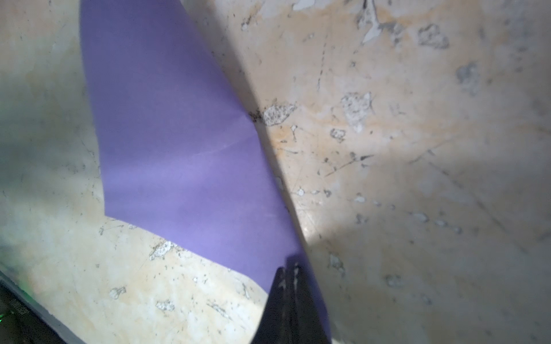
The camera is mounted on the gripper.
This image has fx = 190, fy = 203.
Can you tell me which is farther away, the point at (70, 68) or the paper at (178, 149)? The point at (70, 68), I'd say.
